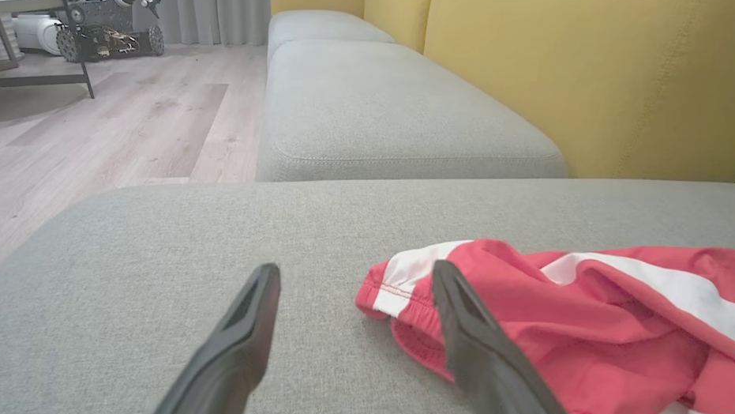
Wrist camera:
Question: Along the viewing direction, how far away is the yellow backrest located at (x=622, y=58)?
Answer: Depth: 670 mm.

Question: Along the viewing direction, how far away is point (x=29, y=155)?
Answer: Depth: 1316 mm.

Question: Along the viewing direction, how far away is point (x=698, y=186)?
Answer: Depth: 546 mm.

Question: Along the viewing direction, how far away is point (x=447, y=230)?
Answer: Depth: 373 mm.

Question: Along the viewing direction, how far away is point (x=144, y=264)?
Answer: Depth: 313 mm.

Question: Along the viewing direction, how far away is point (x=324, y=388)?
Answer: Depth: 221 mm.

